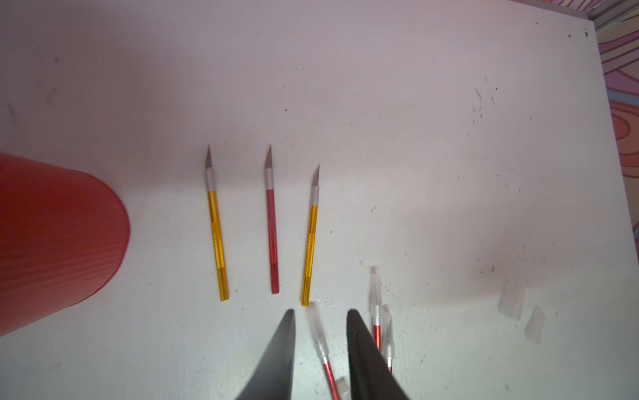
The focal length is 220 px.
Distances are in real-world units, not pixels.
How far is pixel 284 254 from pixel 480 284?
25.0 centimetres

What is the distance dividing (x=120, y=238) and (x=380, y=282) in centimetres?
24.3

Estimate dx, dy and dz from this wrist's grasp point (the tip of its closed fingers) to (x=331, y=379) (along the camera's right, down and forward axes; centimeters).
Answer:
(1.0, 11.7, 12.4)

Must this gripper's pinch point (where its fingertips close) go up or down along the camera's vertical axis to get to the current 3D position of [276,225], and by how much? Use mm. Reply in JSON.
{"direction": "up", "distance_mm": 24}

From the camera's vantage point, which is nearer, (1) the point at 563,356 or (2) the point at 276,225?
(2) the point at 276,225

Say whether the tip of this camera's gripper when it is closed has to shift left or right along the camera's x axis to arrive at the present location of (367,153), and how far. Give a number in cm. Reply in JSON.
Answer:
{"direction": "right", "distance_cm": 5.4}

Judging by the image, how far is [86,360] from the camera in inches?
6.90

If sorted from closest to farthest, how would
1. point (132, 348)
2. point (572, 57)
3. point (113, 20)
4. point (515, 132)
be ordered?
1. point (132, 348)
2. point (113, 20)
3. point (515, 132)
4. point (572, 57)

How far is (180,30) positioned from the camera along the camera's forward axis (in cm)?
22.1

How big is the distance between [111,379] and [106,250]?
0.332ft

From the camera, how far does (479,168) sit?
301mm

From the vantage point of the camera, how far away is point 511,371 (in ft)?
0.916

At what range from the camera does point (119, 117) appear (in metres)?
0.199

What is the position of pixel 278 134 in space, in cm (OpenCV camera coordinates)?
(-4.4, -6.2, 23.5)

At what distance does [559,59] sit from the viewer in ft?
1.224

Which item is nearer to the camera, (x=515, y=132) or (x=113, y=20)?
(x=113, y=20)

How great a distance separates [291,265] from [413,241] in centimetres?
14.5

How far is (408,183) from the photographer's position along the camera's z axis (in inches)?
10.63

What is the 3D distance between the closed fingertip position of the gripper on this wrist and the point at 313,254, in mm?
135

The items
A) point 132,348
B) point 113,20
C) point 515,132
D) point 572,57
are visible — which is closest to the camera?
point 132,348

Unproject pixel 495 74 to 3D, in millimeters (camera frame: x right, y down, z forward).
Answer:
(258, -169, 330)

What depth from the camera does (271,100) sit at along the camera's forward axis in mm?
237

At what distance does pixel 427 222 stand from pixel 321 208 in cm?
13.3

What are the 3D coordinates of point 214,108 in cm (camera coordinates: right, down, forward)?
(-10.5, -8.2, 22.1)

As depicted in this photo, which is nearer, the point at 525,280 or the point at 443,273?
the point at 443,273

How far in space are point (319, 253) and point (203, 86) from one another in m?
0.195

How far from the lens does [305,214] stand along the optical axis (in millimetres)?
233
